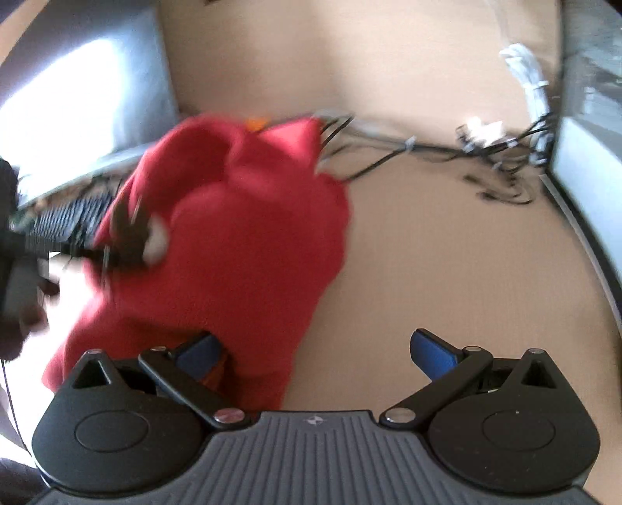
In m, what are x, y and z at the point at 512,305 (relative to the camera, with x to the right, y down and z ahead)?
(0.171, 0.038, 0.210)

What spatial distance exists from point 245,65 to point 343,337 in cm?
46.0

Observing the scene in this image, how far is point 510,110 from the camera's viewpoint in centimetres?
34.0

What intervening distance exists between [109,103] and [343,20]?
0.405 meters

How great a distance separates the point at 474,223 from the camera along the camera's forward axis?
300 mm

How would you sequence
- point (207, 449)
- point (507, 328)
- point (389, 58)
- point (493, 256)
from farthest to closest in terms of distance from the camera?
point (389, 58) → point (493, 256) → point (507, 328) → point (207, 449)

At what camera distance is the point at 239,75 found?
42.4 centimetres

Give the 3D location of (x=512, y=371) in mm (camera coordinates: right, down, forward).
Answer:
(57, 32, 65)

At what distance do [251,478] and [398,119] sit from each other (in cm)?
48.7

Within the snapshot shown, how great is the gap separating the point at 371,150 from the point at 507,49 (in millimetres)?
291

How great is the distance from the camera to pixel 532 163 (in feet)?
1.155

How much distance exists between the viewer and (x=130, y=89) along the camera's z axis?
335mm

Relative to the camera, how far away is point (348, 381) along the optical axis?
0.628ft

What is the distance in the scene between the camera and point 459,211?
0.319 metres

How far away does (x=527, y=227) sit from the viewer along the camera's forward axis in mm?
279

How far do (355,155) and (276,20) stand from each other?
0.874 ft

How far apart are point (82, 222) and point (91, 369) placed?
49.7cm

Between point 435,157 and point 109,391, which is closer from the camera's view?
point 109,391

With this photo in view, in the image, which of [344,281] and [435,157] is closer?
[344,281]

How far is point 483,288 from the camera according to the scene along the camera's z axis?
9.08 inches

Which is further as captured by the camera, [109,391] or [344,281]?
[344,281]

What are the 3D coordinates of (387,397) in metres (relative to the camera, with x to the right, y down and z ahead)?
(0.049, 0.092, 0.178)

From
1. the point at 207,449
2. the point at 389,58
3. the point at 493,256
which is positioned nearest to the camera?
the point at 207,449
